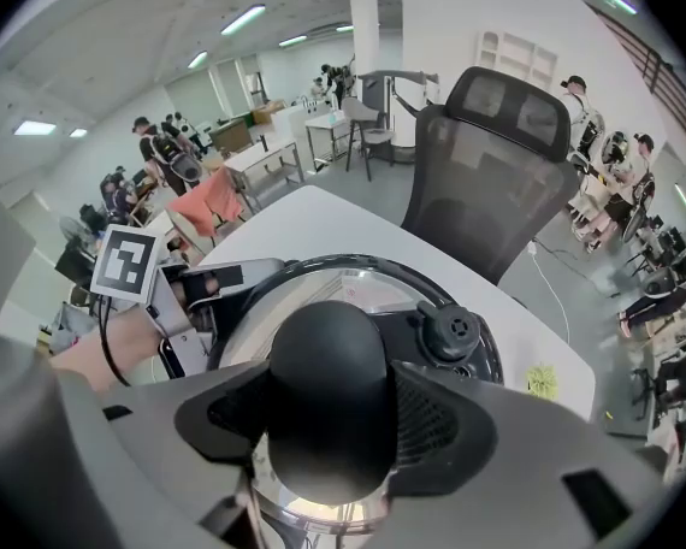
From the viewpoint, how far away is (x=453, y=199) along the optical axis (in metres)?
0.547

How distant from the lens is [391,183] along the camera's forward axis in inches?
73.68

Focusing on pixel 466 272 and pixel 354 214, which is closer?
pixel 466 272

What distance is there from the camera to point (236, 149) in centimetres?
329.0

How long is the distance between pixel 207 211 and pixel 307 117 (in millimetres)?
3945

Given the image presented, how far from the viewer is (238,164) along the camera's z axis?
151.0 centimetres

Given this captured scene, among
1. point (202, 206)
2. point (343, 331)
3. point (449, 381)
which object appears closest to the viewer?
point (449, 381)

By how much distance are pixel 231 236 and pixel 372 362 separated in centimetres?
60.3

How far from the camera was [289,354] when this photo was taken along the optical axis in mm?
94

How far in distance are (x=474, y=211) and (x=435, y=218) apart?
0.143m

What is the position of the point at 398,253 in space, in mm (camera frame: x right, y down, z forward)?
(136, -51, 433)

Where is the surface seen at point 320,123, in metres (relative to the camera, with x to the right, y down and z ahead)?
(-0.261, -1.924, 1.914)

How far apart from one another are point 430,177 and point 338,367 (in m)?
0.668

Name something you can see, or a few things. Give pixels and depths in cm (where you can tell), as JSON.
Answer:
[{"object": "black valve", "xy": [454, 328]}, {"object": "round black lid knob", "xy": [329, 382], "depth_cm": 8.6}]

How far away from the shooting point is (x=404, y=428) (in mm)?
82

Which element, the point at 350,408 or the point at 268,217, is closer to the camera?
the point at 350,408

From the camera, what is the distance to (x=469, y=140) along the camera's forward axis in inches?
15.99

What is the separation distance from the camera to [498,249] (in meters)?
0.531
